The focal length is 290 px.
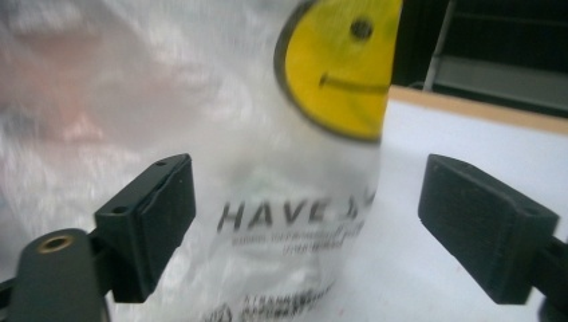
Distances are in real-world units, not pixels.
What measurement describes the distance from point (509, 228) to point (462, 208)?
1.4 centimetres

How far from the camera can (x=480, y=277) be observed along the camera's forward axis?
75 millimetres

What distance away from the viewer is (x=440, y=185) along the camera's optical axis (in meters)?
0.09

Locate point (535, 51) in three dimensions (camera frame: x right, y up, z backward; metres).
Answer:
(1.082, 0.469, -1.245)

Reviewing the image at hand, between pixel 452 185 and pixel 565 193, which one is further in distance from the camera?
pixel 565 193

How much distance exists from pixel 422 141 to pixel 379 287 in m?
0.18

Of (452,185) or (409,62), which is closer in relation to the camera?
(452,185)

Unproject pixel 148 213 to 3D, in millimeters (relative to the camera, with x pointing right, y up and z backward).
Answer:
(-33, -13, -70)

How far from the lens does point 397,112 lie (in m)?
0.35

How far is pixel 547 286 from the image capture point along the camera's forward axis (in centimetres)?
6.3

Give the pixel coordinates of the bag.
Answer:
[268, 134]

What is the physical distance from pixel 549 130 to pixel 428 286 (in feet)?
0.97

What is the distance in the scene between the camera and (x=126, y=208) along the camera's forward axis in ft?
0.22

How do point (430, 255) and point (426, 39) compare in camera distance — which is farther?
point (426, 39)

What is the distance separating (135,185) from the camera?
0.08 meters

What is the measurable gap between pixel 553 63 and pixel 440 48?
44.7cm

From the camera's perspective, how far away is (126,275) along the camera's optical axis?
0.07 meters

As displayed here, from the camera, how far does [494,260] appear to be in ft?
0.23
